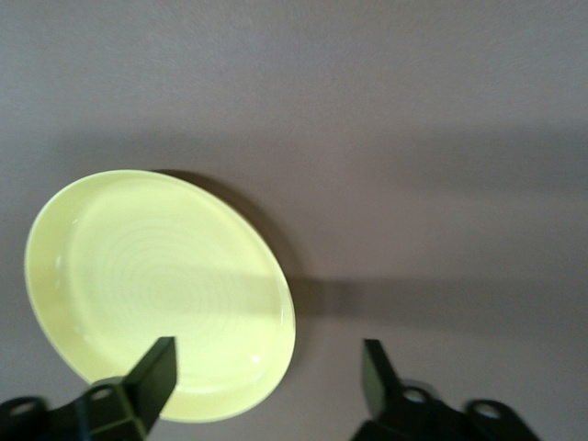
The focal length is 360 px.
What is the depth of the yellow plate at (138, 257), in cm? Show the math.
Physical span ≈ 18.3 cm
Opposite edges: (31, 230), (290, 355)
Span in the image = √((290 − 31)² + (355 − 230)²) = 288 px
Depth = focal length × physical span / span in the image = 360 × 18.3 / 288 = 22.9 cm
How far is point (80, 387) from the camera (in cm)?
29.4
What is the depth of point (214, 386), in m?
0.256
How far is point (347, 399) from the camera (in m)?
0.247
